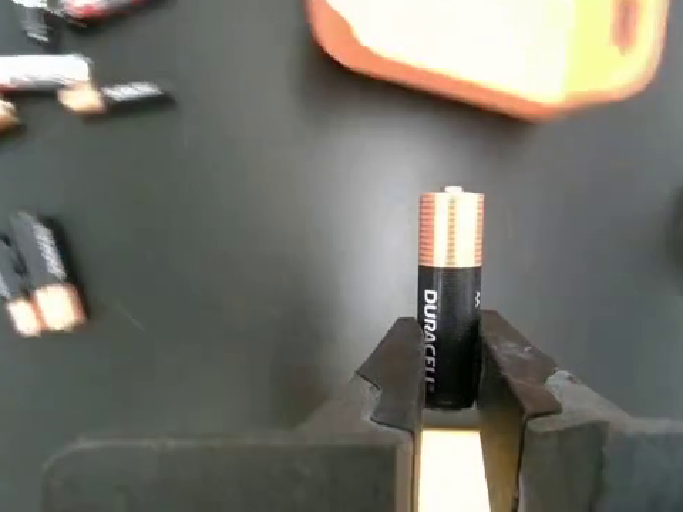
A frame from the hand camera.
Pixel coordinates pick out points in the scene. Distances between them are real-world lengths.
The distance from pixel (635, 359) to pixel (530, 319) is 2.8 inches.
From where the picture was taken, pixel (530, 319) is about 9.4 inches away.
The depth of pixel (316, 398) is 8.7 inches.
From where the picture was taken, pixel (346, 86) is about 9.2 inches away.
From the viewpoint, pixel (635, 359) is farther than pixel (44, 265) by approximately 1.6 inches.
